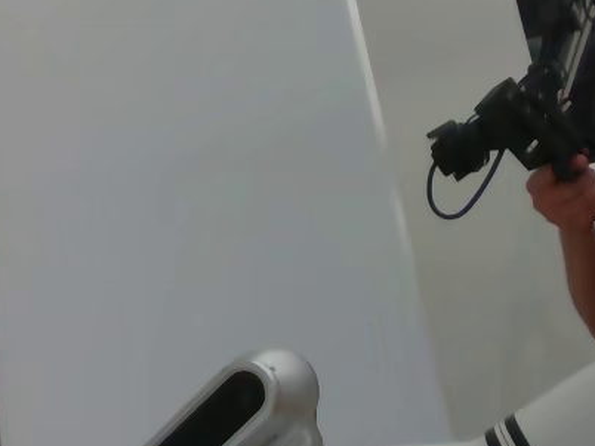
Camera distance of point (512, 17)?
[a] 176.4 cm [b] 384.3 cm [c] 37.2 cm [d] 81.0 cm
a
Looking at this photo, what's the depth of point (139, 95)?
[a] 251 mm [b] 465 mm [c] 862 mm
c
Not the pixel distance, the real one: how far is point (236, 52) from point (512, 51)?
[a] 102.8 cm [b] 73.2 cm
a
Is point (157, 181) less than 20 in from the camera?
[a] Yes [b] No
b
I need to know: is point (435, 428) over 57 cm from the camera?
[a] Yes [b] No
a
